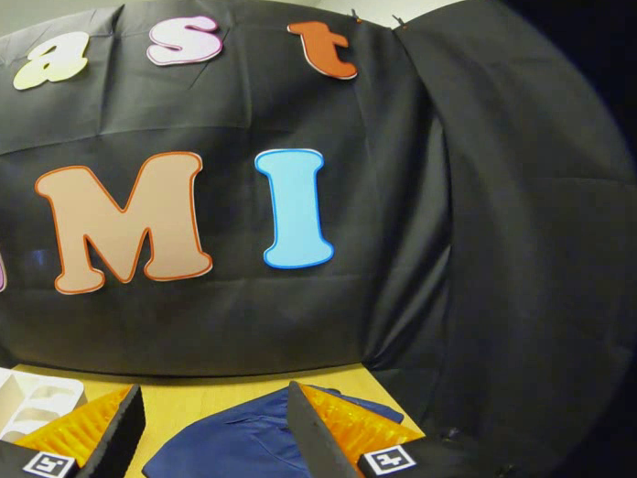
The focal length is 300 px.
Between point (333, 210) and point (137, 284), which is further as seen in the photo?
point (333, 210)

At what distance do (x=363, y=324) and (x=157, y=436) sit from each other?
0.597m

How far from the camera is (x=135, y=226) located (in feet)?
1.714

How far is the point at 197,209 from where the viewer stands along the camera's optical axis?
0.593m

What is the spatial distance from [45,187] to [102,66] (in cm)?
38.5

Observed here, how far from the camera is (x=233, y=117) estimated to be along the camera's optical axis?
615 millimetres

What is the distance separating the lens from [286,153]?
0.672 m

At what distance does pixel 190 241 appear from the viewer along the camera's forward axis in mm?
588

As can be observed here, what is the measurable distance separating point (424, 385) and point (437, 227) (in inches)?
23.65

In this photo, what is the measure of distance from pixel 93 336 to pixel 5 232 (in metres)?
0.374

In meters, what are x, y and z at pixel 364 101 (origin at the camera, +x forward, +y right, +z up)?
(0.755, 0.165, 0.438)

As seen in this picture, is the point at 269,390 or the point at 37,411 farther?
the point at 269,390

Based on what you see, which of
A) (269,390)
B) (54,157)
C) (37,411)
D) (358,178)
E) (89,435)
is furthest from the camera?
(358,178)

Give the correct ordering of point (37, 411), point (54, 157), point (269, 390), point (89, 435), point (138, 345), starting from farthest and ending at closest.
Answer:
point (269, 390), point (138, 345), point (54, 157), point (37, 411), point (89, 435)

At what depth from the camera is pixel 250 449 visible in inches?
12.87

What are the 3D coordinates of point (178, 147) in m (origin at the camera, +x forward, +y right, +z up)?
(0.562, -0.286, 0.235)

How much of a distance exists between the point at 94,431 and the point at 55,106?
30.37 inches

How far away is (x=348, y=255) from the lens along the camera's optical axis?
73.4 cm

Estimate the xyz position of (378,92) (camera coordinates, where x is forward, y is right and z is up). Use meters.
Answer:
(0.774, 0.219, 0.489)

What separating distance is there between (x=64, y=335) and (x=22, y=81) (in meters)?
0.807

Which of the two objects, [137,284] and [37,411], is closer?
[37,411]

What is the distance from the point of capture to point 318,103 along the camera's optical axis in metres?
0.702

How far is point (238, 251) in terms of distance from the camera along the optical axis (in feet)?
2.092
